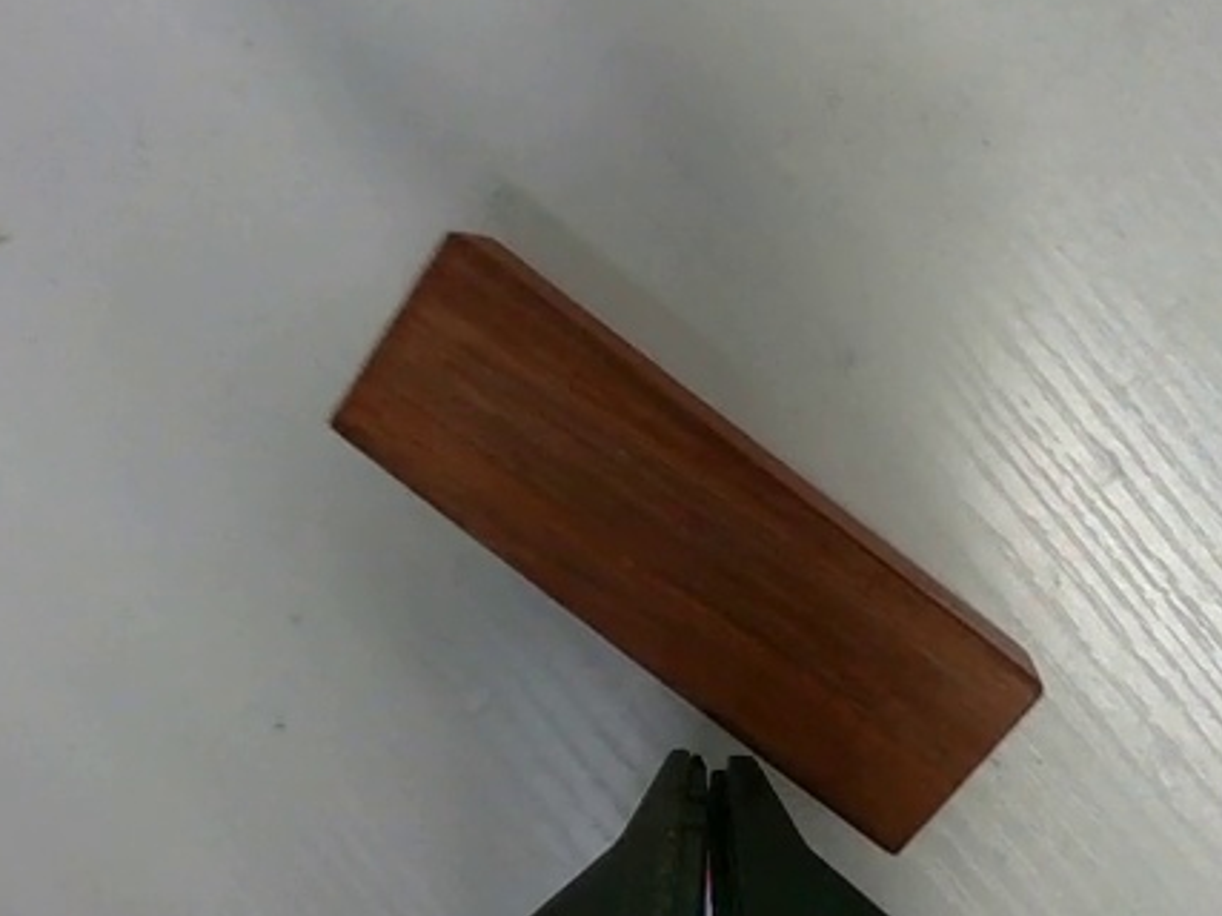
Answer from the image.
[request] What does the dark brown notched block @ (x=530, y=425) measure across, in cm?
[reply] 2.8 centimeters
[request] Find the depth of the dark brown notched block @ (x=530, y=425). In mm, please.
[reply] 128 millimeters
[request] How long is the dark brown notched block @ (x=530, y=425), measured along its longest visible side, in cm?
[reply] 8.4 centimeters
